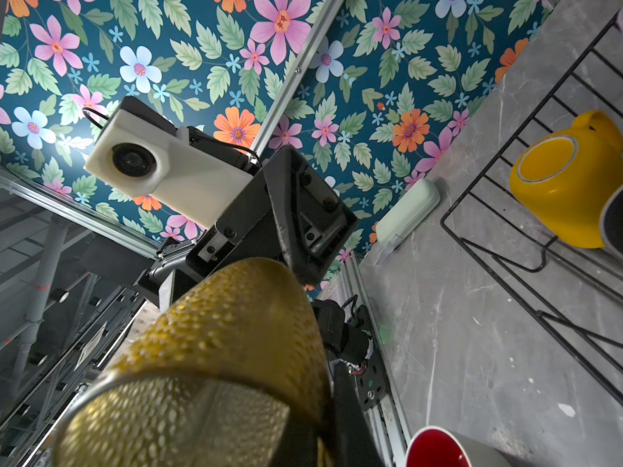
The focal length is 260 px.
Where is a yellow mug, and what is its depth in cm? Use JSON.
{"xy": [572, 169], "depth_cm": 22.9}
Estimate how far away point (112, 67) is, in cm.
59.2
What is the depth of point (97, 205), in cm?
71.6
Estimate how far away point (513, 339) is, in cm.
32.3
